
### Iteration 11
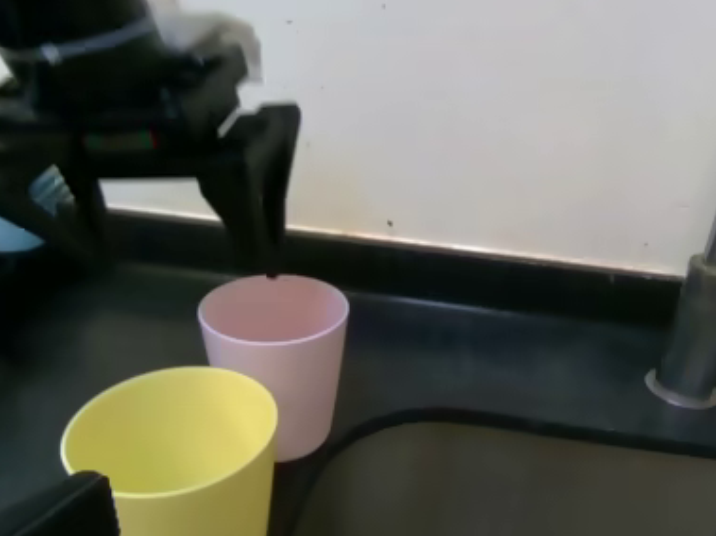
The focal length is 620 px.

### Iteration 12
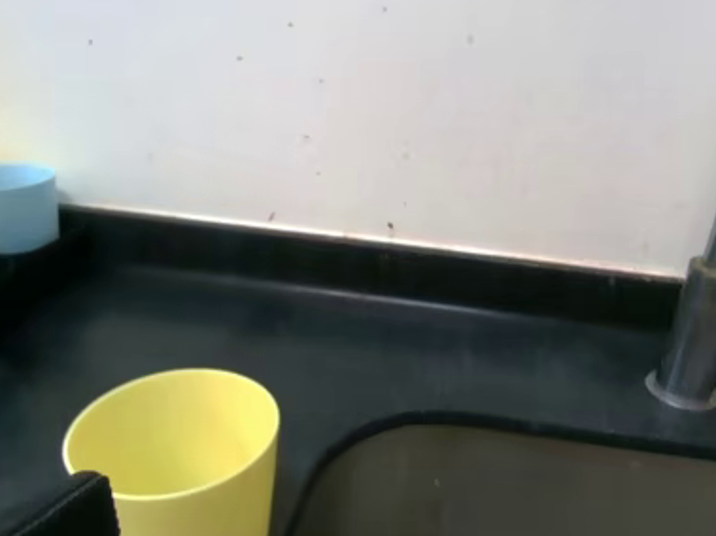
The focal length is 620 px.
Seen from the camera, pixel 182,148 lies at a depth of 21 in.
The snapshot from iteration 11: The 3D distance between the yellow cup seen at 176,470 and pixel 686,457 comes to 12 in.
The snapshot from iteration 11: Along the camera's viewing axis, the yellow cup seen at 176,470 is 11 in out.
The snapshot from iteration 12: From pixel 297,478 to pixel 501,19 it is 13 in.
